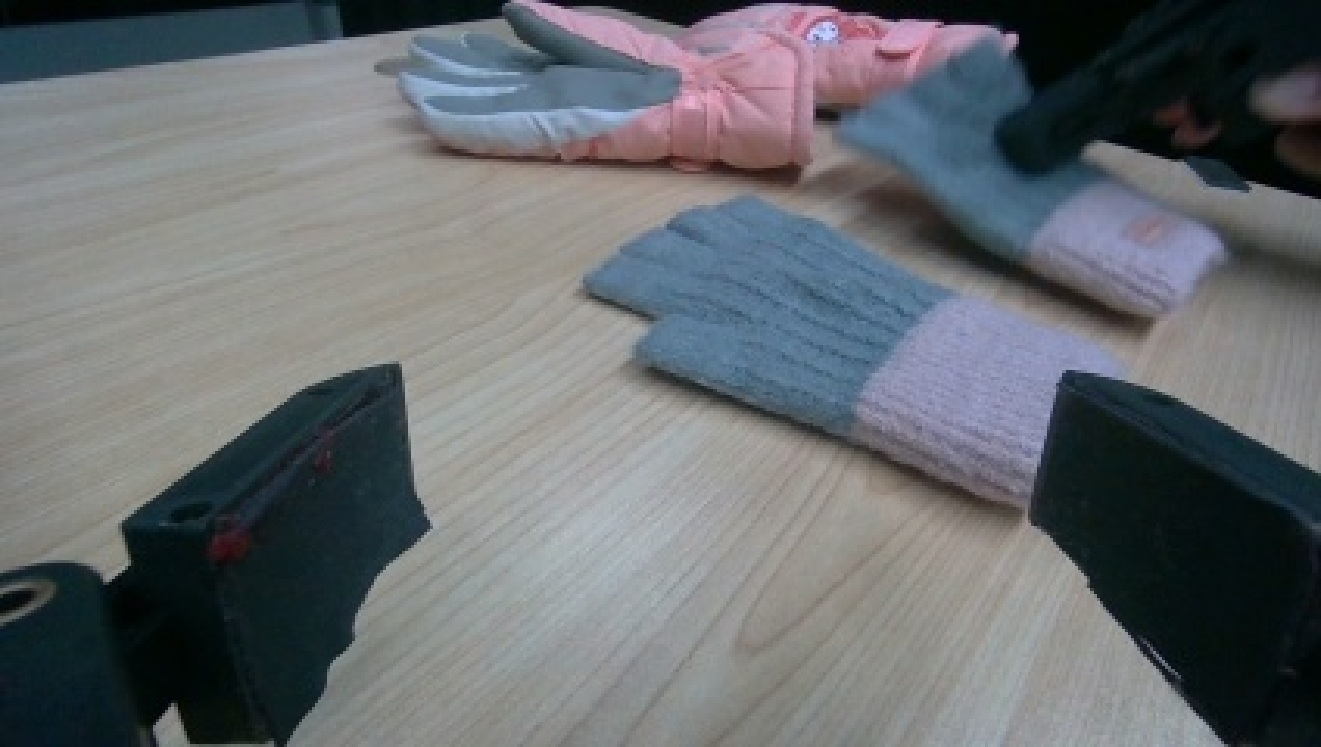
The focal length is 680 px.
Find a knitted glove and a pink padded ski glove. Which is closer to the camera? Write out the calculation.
Knitted glove: at (1070, 225), depth ≈ 25.6 cm
Pink padded ski glove: at (612, 98), depth ≈ 31.4 cm
Compare the depths: 25.6 < 31.4
Answer: knitted glove
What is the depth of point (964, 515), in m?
0.17
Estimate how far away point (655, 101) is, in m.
0.31
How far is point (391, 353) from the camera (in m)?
0.20
